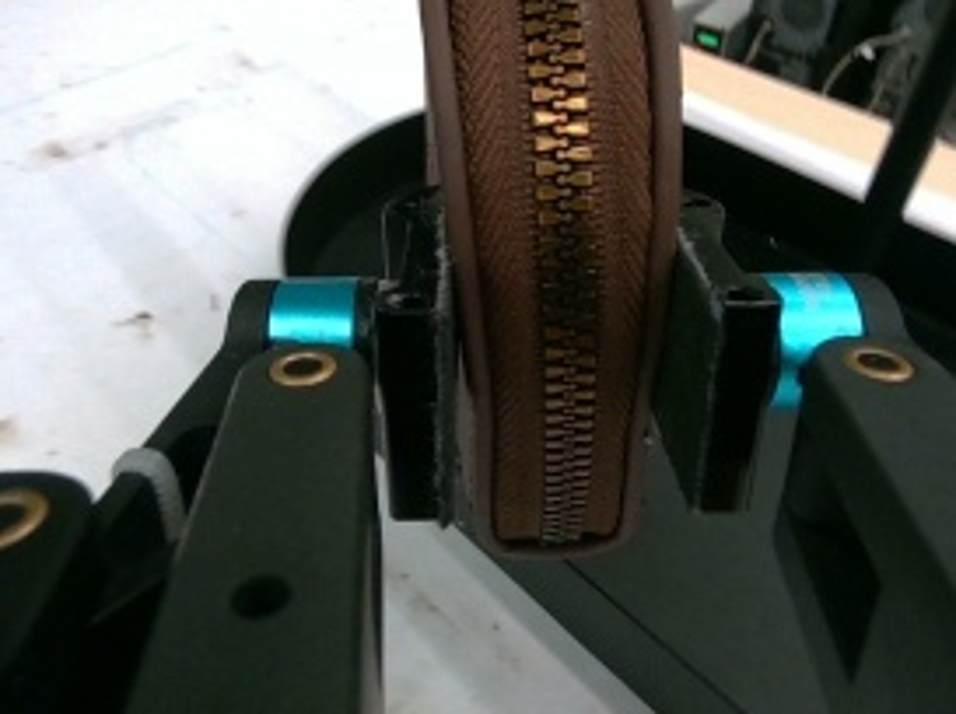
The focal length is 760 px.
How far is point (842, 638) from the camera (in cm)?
7.1
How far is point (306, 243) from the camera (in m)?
0.244
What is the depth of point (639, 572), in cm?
17.8
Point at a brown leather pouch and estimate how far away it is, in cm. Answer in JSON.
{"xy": [544, 8], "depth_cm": 8.8}
